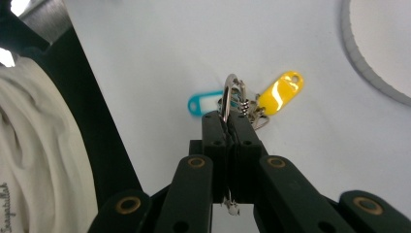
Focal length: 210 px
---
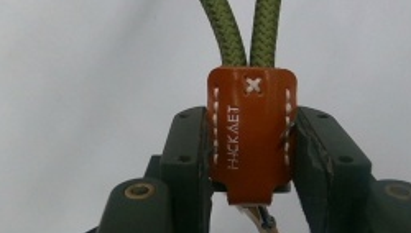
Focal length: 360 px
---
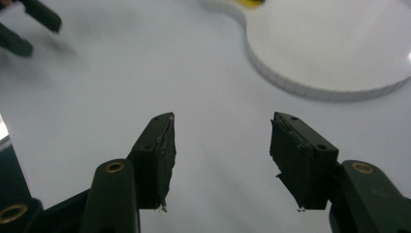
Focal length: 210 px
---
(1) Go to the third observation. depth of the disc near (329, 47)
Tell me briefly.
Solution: Estimated at 20.3 cm.
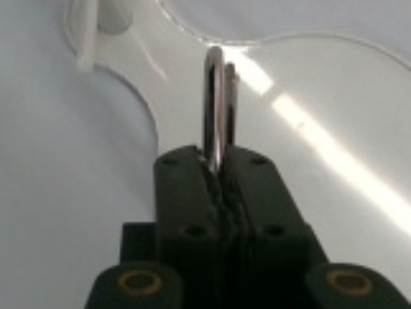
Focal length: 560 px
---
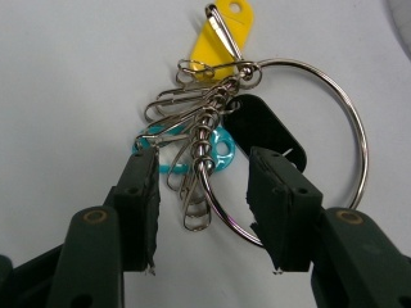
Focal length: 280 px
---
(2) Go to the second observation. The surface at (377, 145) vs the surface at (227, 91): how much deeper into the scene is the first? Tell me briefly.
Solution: 12.8 cm.
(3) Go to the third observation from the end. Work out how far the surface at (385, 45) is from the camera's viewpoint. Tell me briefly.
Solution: The camera is 19.4 cm from the surface at (385, 45).
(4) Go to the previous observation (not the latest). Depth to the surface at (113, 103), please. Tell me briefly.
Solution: Close to 32.3 cm.
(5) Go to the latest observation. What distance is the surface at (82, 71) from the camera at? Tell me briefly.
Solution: It's 12.9 cm away.
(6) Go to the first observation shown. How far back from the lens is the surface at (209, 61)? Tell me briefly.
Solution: It's about 21.3 cm away.
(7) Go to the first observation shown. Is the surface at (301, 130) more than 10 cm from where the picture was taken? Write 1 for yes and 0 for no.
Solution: 1
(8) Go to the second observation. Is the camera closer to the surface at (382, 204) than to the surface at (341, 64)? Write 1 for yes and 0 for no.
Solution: 1
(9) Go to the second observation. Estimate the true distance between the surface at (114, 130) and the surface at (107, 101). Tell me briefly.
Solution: My estimate is 2.0 cm.
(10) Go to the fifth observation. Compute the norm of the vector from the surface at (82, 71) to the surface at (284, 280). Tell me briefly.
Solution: About 14.0 cm apart.
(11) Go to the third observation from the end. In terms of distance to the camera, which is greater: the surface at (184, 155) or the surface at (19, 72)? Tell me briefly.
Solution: My answer is the surface at (19, 72).
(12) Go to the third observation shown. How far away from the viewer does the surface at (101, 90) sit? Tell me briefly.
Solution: Roughly 24.2 cm.
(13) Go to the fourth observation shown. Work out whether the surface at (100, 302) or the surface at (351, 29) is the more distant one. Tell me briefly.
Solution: The surface at (351, 29) is farther.
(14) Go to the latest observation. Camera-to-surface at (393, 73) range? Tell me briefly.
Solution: That's 15.3 cm.
